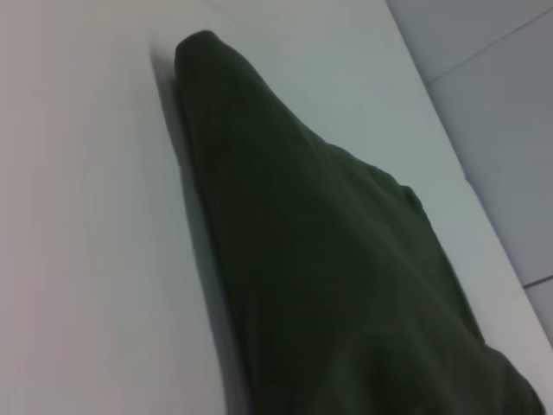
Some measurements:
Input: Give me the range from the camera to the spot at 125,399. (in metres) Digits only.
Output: 0.173
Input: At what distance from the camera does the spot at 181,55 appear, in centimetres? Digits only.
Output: 28.8
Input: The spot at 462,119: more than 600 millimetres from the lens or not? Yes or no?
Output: Yes
